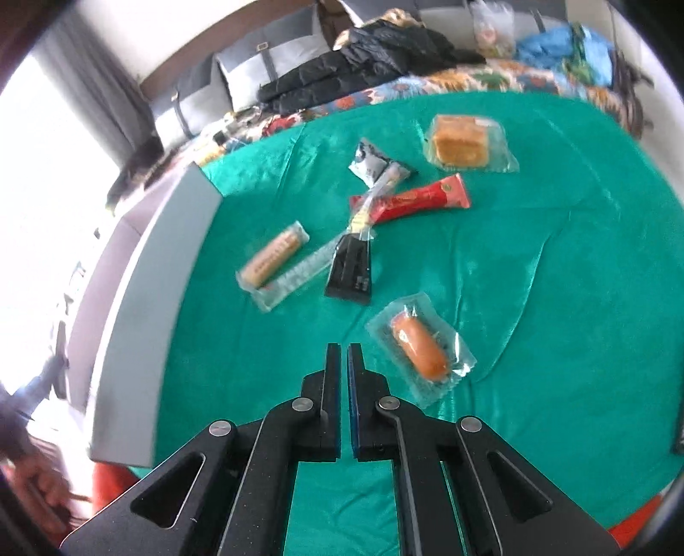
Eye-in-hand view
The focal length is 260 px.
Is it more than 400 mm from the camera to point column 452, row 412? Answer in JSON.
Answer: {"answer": false}
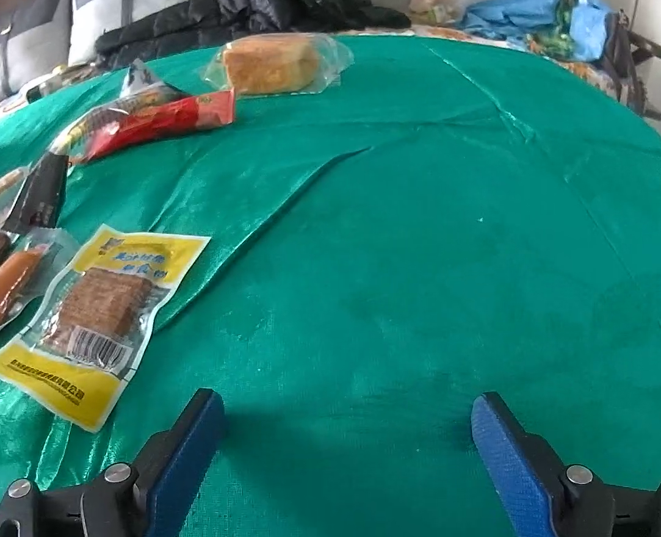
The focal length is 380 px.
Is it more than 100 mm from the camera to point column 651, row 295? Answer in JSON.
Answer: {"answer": true}
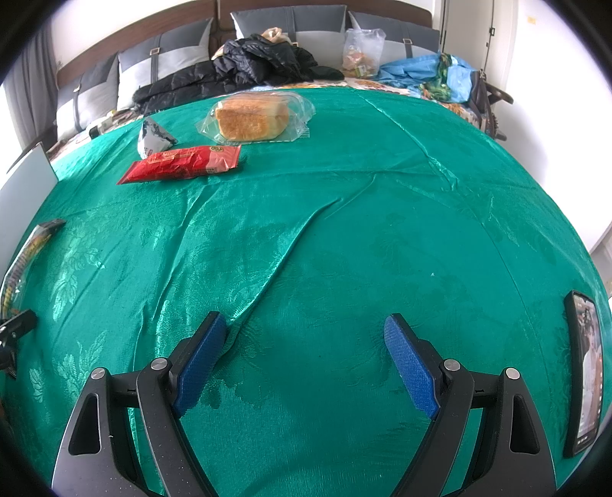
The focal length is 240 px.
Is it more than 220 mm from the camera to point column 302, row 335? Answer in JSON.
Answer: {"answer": false}
